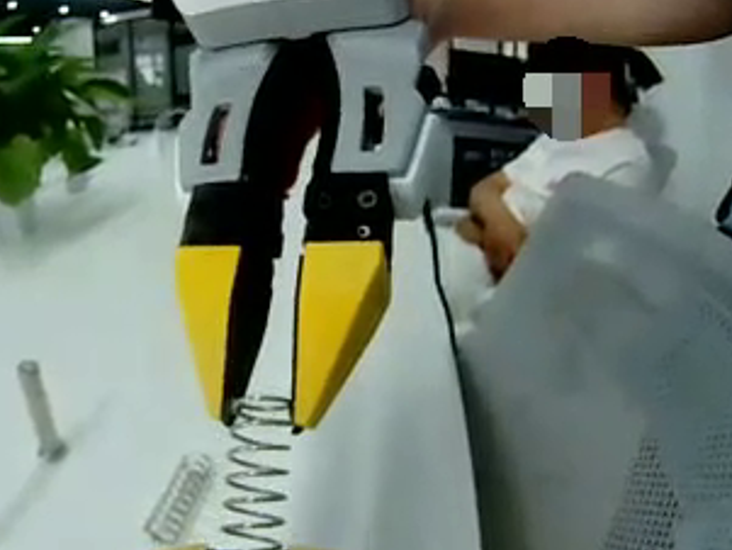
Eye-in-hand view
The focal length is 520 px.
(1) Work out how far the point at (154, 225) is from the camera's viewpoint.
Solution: 25.6 inches
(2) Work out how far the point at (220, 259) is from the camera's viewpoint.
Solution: 5.6 inches
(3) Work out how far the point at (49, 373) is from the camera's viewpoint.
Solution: 12.0 inches
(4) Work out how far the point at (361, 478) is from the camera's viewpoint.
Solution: 9.9 inches
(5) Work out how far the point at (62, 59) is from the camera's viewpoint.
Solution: 20.4 inches
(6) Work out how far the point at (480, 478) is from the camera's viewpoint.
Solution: 10.8 inches
